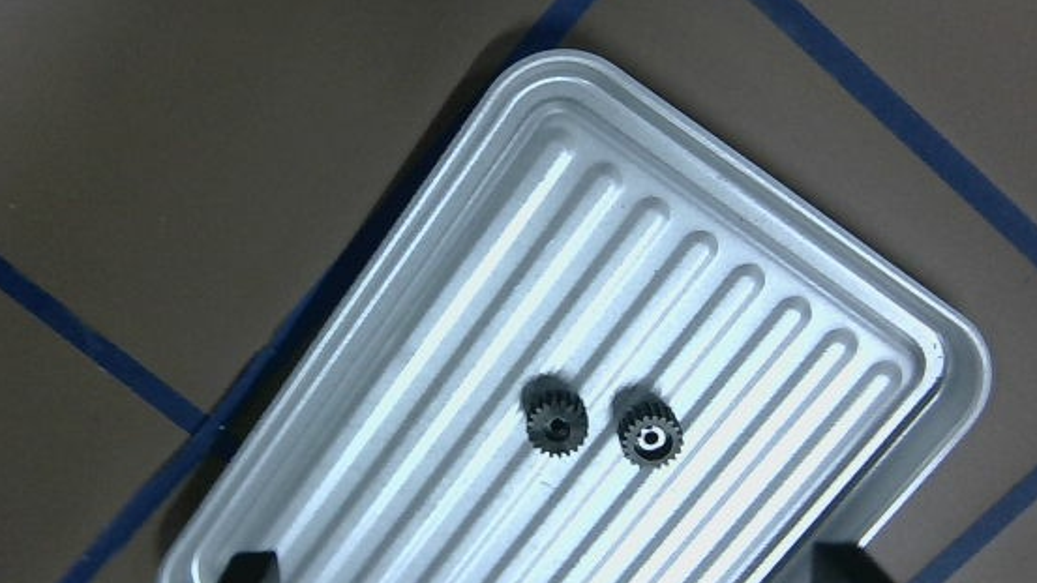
is the small dark gear at (649,430) over 51 millimetres wide
=> No.
